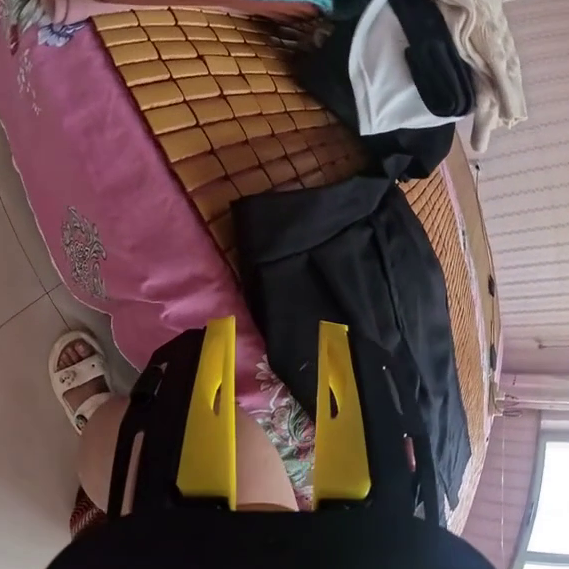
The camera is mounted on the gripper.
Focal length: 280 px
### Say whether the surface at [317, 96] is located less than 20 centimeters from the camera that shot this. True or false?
false

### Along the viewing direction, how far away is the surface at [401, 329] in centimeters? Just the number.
35

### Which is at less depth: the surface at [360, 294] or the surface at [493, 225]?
surface at [360, 294]

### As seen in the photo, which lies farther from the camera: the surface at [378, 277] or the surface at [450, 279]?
surface at [450, 279]

